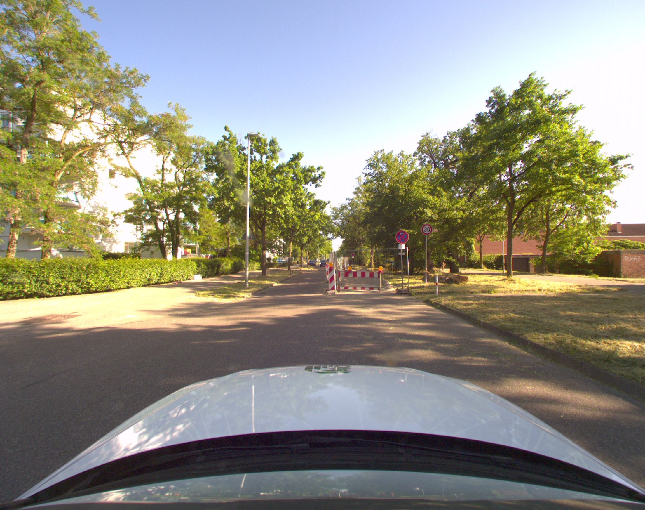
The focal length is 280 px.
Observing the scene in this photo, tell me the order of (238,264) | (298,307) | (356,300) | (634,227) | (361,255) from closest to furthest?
(298,307), (356,300), (238,264), (361,255), (634,227)

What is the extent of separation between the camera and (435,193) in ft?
71.4

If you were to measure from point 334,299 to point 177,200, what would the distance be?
2009cm

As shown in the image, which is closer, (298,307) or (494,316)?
(494,316)

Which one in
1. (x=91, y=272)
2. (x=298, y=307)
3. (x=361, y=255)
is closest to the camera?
(x=298, y=307)

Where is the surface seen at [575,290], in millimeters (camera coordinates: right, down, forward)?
(10707, 1474, 11953)

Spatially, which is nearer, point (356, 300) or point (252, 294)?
point (356, 300)

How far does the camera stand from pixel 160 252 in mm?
26970

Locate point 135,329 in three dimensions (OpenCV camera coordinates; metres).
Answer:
(-4.52, 1.78, 6.85)

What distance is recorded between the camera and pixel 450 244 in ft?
72.3

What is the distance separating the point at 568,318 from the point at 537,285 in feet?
28.3

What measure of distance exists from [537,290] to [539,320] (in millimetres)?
7633

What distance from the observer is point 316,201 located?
35.8 m

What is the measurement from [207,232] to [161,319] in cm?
5541

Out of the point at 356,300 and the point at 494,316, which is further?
the point at 356,300

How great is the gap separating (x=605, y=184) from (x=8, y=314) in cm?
2606

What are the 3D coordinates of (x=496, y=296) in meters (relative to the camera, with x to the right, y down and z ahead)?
(6.16, 1.44, 10.00)

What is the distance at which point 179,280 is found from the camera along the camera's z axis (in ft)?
62.7

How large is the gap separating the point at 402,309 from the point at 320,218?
27.6m

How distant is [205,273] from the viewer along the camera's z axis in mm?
22923

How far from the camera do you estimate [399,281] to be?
56.6 feet

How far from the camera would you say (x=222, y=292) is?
43.9ft

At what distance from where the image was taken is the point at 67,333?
6.60 metres
